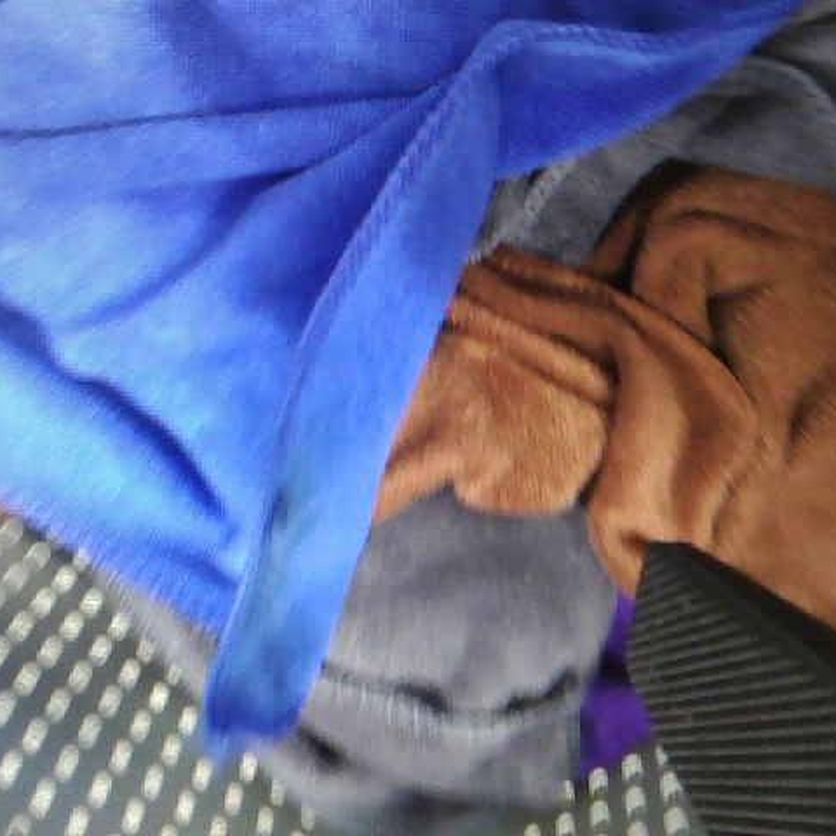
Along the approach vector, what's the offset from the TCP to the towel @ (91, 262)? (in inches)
The approach-axis offset between the TCP and the towel @ (91, 262) is 3 inches.
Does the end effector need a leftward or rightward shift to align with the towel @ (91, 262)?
Relative to the gripper, the towel @ (91, 262) is on the left.
